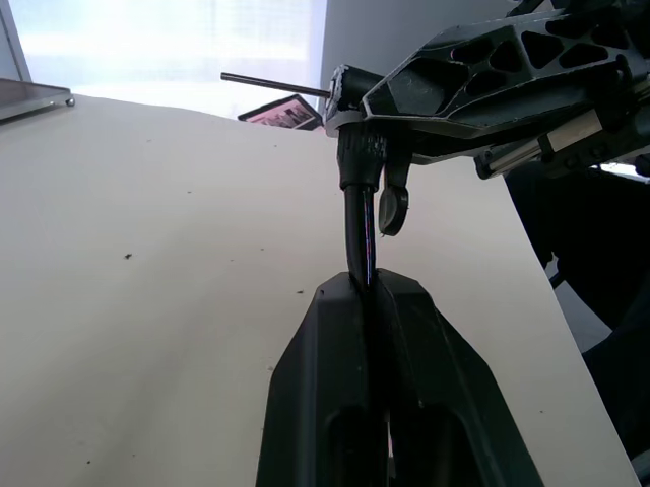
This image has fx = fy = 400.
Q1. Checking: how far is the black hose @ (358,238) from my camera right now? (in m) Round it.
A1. 0.10 m

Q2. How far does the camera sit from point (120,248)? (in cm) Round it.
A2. 29 cm

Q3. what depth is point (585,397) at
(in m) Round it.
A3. 0.22 m

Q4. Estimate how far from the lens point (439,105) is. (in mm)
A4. 91 mm

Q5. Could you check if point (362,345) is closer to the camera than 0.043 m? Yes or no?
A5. no

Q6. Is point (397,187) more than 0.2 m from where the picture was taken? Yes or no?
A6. no

